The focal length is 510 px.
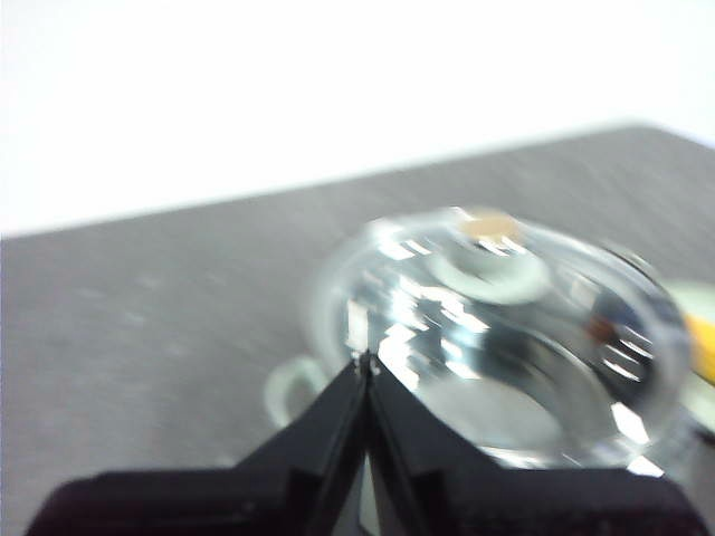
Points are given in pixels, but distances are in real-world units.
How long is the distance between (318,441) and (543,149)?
942mm

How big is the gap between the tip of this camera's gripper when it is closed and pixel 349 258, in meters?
0.26

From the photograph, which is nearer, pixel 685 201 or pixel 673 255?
pixel 673 255

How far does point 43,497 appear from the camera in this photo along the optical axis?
1.241 ft

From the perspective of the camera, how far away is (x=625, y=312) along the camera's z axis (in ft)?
1.11

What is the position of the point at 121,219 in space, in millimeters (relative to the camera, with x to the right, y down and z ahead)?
(-359, -73, 749)

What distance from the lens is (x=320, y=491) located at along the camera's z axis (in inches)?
2.80

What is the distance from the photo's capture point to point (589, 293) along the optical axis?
363 mm

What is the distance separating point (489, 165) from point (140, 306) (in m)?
0.60

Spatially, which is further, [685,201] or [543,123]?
[543,123]

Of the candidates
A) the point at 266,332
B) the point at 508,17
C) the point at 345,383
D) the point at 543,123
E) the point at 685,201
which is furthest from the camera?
the point at 543,123

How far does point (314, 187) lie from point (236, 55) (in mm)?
223

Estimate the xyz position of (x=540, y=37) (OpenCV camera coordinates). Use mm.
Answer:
(304, -404, 890)

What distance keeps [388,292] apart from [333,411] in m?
0.31

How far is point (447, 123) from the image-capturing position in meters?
0.91

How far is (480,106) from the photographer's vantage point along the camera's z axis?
0.92m

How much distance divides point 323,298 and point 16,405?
0.32 metres

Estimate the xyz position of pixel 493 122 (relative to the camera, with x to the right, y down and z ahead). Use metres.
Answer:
(0.238, -0.274, 0.951)

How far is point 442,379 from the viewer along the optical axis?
0.44m

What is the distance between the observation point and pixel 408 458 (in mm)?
80

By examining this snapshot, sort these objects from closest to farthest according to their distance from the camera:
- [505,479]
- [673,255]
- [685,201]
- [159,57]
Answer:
[505,479] < [673,255] < [159,57] < [685,201]

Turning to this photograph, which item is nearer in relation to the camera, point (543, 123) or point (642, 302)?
point (642, 302)

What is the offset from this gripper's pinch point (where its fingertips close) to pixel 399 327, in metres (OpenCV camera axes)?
(0.028, 0.022, 0.282)

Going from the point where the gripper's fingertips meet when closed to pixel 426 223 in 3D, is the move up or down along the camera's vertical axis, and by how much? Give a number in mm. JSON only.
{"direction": "up", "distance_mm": 64}

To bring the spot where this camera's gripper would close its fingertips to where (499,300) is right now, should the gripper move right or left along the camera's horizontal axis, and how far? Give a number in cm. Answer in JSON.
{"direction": "right", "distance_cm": 7.8}

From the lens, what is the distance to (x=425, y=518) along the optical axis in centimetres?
6.4

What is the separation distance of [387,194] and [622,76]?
57.6cm
